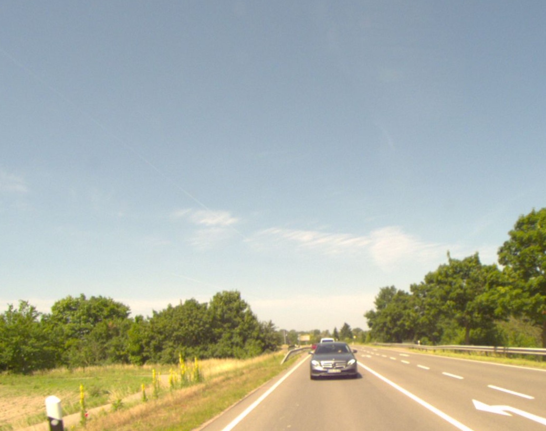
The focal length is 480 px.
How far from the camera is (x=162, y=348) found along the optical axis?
5310 cm

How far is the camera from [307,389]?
15123mm

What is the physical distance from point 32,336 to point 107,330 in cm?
757

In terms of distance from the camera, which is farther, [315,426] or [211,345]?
[211,345]

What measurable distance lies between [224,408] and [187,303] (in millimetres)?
47262

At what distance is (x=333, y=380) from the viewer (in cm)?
1788

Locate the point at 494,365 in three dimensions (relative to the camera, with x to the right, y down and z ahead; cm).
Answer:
(1120, 728, 2200)

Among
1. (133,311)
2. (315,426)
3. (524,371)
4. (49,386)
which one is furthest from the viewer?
(133,311)

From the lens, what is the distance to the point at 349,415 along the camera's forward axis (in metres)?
9.45

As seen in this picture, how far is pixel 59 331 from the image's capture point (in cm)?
5568

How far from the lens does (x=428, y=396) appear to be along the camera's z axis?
11.9 m

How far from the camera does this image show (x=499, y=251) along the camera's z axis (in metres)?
29.2

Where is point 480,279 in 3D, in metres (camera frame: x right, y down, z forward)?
(18.42, 5.45, 40.73)

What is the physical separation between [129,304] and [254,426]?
224ft

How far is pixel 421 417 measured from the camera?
8777mm

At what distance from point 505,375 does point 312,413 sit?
10462 mm

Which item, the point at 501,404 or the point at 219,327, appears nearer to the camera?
the point at 501,404

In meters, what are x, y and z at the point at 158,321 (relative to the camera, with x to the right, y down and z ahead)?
(-12.14, 11.39, 51.98)

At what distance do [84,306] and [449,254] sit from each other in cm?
5042

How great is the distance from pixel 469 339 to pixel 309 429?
37591 mm

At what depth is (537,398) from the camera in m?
10.5

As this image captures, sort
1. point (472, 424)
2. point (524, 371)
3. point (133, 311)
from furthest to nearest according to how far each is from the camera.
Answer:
1. point (133, 311)
2. point (524, 371)
3. point (472, 424)

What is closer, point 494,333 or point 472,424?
point 472,424
